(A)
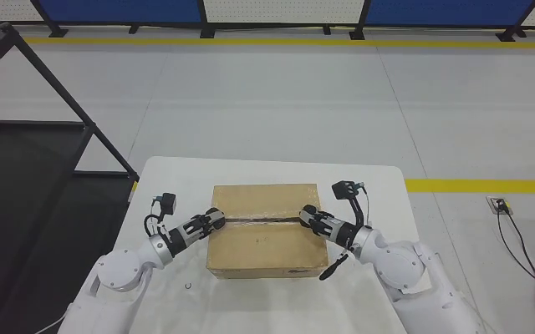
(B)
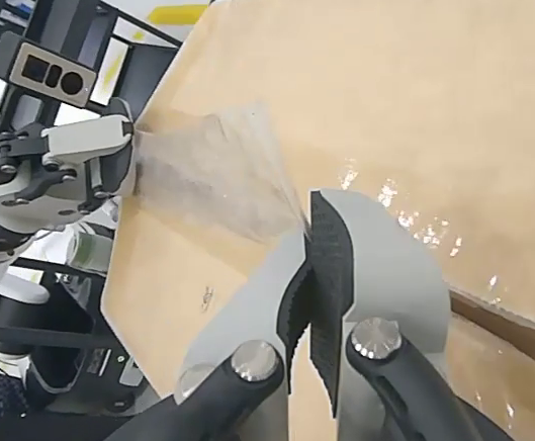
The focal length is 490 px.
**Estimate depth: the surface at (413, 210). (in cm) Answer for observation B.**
Roughly 16.2 cm.

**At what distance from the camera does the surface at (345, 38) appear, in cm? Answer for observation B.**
Roughly 22.1 cm.

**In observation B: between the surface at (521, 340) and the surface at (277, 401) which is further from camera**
The surface at (521, 340).

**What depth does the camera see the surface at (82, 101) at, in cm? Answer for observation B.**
Roughly 39.4 cm.

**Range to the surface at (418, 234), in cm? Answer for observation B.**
Roughly 15.6 cm.

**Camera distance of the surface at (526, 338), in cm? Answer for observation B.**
Roughly 13.0 cm.

